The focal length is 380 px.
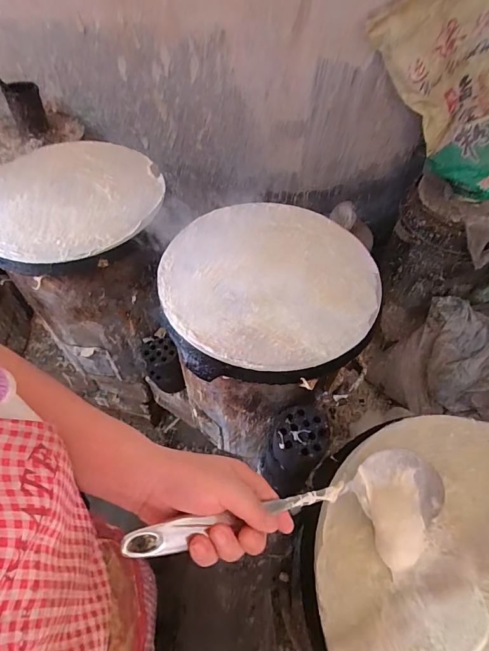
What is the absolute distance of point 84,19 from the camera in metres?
1.018

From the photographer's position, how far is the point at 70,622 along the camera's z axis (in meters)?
0.252

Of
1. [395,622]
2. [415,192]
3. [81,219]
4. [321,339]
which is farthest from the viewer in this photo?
[415,192]

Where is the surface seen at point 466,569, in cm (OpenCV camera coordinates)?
(24.2, 26.6, 41.1)

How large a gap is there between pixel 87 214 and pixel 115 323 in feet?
0.831

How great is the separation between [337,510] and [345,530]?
0.022 m

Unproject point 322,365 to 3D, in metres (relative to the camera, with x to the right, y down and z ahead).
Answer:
(0.119, 0.061, 0.574)

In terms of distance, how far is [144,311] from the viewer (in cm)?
91.6

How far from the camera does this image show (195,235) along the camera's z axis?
0.726 meters

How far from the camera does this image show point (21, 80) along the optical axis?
3.536 feet

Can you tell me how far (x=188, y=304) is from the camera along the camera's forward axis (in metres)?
0.621

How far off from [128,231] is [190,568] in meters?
1.111

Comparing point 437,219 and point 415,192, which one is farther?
point 415,192

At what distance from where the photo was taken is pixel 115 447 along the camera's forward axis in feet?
0.985

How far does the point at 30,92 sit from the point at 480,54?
135.5 centimetres

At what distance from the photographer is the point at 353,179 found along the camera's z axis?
5.633 ft

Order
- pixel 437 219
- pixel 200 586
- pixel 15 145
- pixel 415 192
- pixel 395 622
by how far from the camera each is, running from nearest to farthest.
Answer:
pixel 395 622
pixel 15 145
pixel 200 586
pixel 437 219
pixel 415 192

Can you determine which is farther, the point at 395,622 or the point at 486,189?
the point at 486,189

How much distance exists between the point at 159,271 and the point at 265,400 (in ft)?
0.988

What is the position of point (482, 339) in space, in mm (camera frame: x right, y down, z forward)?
(881, 50, 1393)

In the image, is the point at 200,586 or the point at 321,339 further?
the point at 200,586

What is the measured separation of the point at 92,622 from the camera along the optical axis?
0.266 m

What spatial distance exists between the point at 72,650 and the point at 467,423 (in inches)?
20.07
